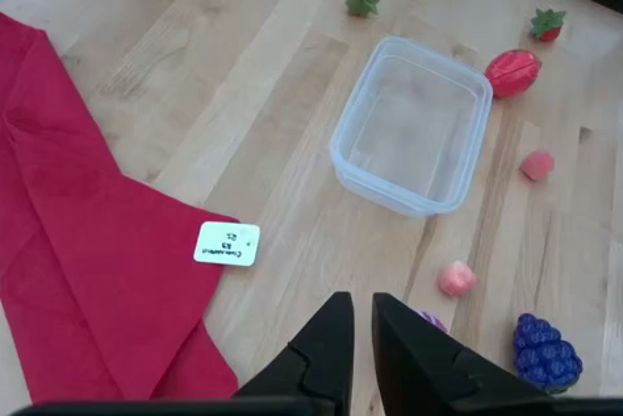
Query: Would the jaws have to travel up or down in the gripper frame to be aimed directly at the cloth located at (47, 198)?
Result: Move the gripper down.
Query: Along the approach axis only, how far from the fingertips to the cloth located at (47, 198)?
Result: That'd be 218mm.
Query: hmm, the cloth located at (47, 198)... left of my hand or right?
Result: Left, I think.
